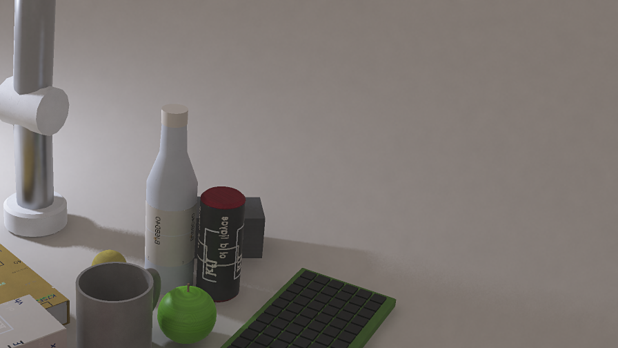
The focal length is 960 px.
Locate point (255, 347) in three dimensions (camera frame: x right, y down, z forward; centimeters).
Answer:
(-5.9, 19.1, 105.9)

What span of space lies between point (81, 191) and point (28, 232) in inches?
5.94

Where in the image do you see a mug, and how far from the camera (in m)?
[116,316], 0.991 m

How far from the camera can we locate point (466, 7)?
8.210ft

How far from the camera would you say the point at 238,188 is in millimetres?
1442

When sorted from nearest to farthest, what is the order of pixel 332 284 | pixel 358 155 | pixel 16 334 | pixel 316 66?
pixel 16 334 < pixel 332 284 < pixel 358 155 < pixel 316 66

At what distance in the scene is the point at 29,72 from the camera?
3.865ft

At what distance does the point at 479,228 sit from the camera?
1.398 m

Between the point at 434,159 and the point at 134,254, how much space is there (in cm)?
57.9

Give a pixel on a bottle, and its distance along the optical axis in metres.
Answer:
[172, 204], 1.114 metres

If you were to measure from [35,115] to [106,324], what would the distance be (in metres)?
0.319

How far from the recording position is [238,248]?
3.742 feet

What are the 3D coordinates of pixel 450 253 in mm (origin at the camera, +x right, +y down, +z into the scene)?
(194, 109, 1326)

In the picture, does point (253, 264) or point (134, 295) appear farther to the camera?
point (253, 264)

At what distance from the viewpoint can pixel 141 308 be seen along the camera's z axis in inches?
39.52

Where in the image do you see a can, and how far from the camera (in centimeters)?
[220, 242], 112.3 centimeters

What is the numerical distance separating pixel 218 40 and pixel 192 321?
1117 millimetres

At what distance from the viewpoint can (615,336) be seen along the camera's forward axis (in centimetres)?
117.6

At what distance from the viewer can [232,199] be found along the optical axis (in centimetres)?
111.7

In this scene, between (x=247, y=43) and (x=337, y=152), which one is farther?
(x=247, y=43)
